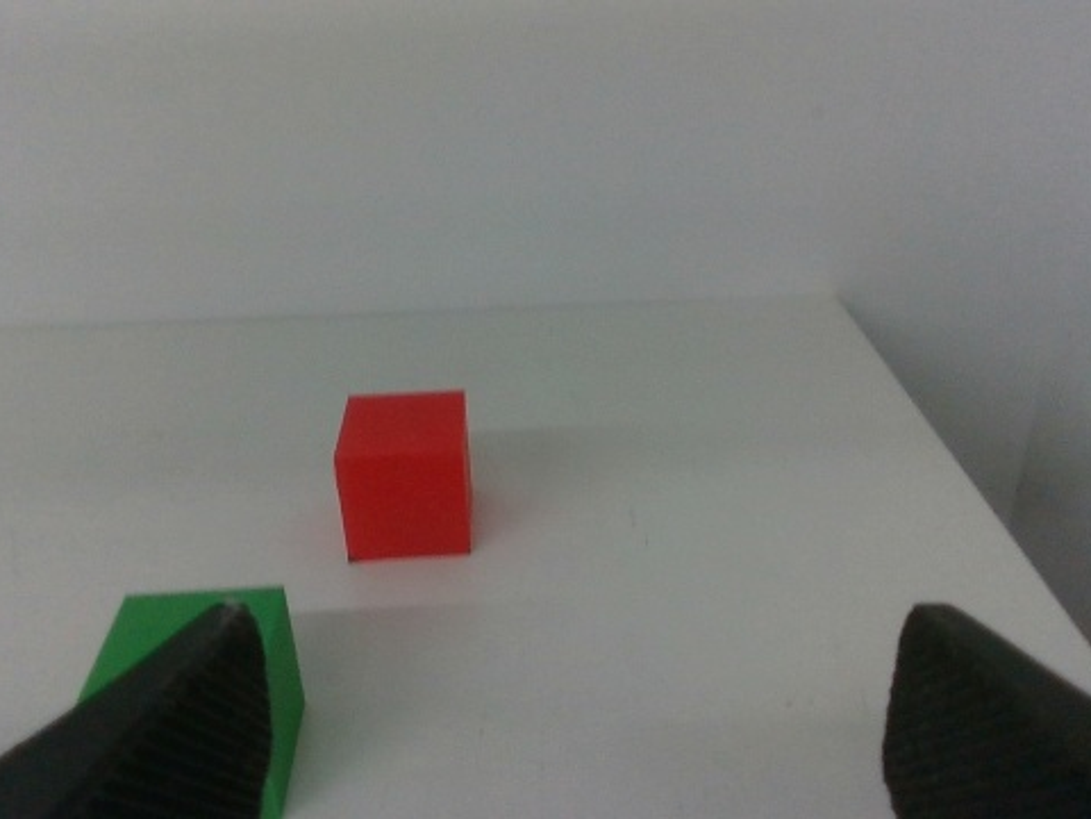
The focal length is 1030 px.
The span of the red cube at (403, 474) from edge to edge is 0.05 m.
